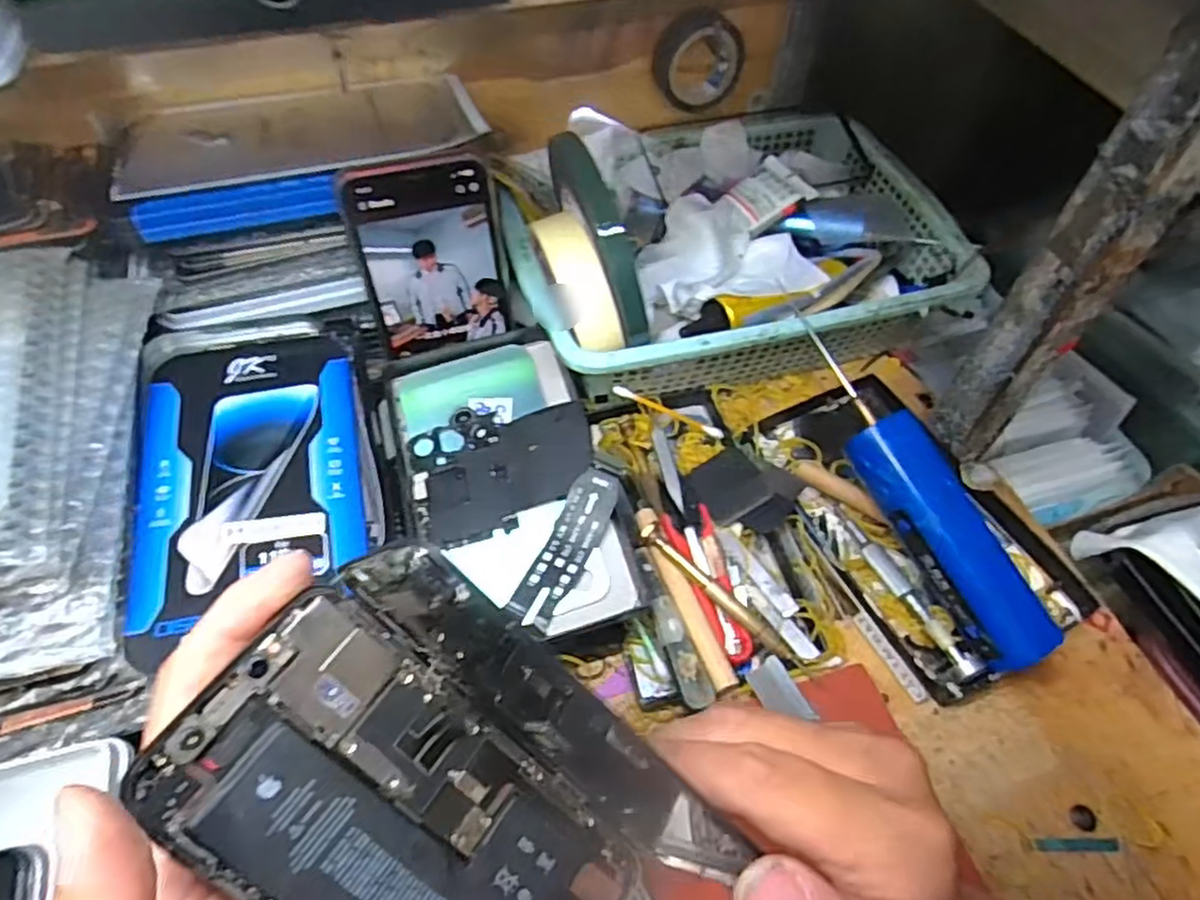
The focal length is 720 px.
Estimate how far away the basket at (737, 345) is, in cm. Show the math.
Edges: (532, 318), (935, 197)
Physical size parallel to the image plane ≈ 26.9 cm
Size in the image = √((935 − 532)² + (318 − 197)²) = 421 px
Distance from the camera = focal length × physical size / size in the image = 720 × 26.9 / 421 = 46.0 cm
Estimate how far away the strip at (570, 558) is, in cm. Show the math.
Edges: (611, 468), (523, 626)
Physical size parallel to the image plane ≈ 8.7 cm
Size in the image = √((611 − 523)² + (626 − 468)²) = 181 px
Distance from the camera = focal length × physical size / size in the image = 720 × 8.7 / 181 = 34.6 cm
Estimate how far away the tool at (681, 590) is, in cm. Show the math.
Edges: (640, 508), (729, 692)
Physical size parallel to the image plane ≈ 10.2 cm
Size in the image = √((729 − 640)² + (692 − 508)²) = 204 px
Distance from the camera = focal length × physical size / size in the image = 720 × 10.2 / 204 = 36.0 cm
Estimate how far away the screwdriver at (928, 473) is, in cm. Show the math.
Edges: (800, 314), (1035, 664)
Physical size parallel to the image plane ≈ 21.4 cm
Size in the image = √((1035 − 800)² + (664 − 314)²) = 422 px
Distance from the camera = focal length × physical size / size in the image = 720 × 21.4 / 422 = 36.5 cm
